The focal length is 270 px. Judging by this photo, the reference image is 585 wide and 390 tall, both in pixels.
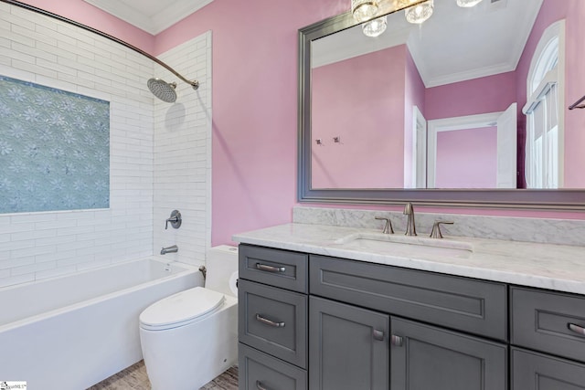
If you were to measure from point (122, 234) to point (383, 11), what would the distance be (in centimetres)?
263

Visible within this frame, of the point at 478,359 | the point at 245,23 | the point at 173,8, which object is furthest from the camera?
the point at 173,8

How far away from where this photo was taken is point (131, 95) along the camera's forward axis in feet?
8.30

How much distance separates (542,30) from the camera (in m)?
1.15

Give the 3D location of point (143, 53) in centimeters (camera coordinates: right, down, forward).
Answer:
(-108, -103, 200)

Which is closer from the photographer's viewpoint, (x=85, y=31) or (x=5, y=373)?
(x=5, y=373)

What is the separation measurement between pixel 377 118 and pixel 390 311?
1.03 m

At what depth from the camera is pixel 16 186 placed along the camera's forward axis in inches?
75.0

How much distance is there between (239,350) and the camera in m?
1.33

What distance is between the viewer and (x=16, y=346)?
1357 millimetres

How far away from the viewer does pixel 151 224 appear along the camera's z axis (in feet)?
8.80

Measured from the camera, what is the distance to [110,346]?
1.70 metres

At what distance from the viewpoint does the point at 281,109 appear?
185 cm

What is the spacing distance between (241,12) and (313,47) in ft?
2.44

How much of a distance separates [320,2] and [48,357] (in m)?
2.52

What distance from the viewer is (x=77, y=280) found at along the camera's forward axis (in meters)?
2.15

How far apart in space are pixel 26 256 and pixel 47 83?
1.27 meters

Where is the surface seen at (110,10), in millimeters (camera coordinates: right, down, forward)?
(-1539, -1558, 2318)

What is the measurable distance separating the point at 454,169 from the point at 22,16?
2.95 m

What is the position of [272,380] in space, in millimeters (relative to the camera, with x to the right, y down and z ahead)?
(-87, 825, 1222)

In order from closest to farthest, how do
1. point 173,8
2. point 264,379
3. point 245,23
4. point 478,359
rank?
point 478,359, point 264,379, point 245,23, point 173,8

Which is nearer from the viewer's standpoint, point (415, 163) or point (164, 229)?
point (415, 163)

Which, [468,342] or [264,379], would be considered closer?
[468,342]
